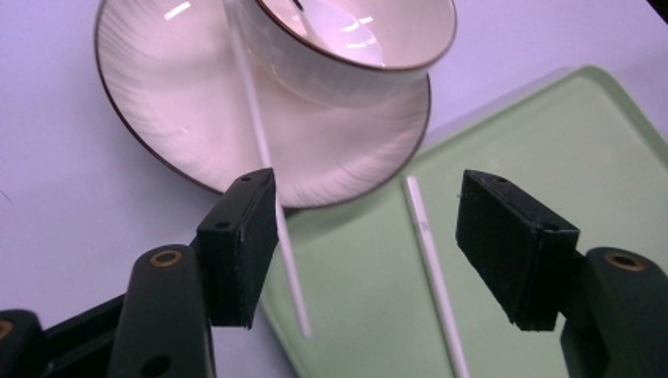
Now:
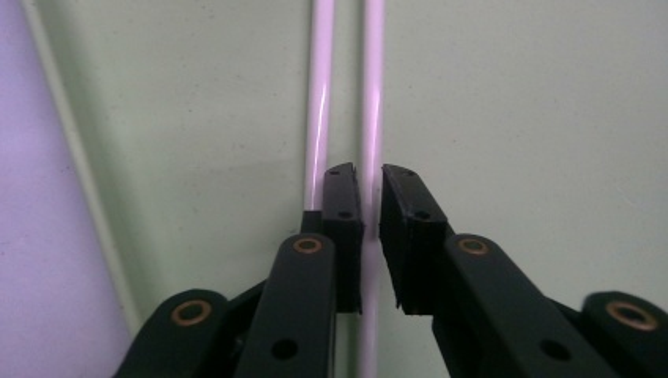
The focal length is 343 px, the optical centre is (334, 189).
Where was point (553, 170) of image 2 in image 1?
hidden
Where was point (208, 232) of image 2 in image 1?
out of view
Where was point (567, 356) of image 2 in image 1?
on the gripper
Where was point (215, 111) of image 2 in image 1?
out of view
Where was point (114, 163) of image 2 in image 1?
out of view
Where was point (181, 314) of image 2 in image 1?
on the gripper
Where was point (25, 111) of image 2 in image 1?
out of view
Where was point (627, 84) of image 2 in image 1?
hidden
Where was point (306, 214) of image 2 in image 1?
on the gripper
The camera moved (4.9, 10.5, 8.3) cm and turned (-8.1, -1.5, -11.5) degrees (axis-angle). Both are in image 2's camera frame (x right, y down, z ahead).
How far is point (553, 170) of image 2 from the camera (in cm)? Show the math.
Match in image 1: hidden, so can't triangulate
Estimated depth: about 14.6 cm
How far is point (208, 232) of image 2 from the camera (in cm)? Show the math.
Match in image 1: out of view, so can't triangulate
Estimated depth: about 9.5 cm
